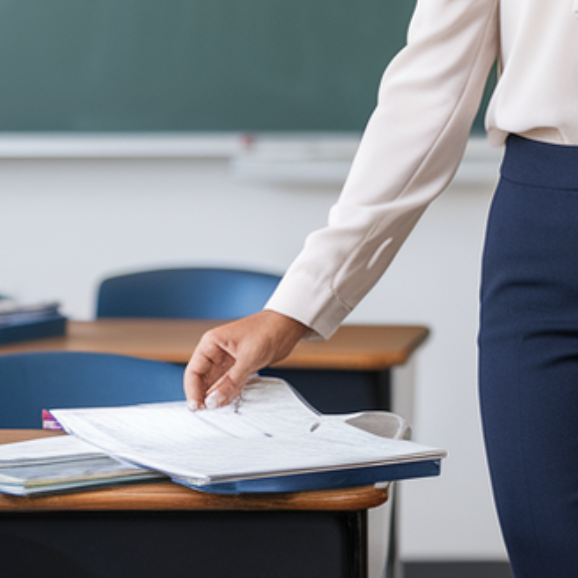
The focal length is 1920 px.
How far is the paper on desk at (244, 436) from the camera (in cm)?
178.5
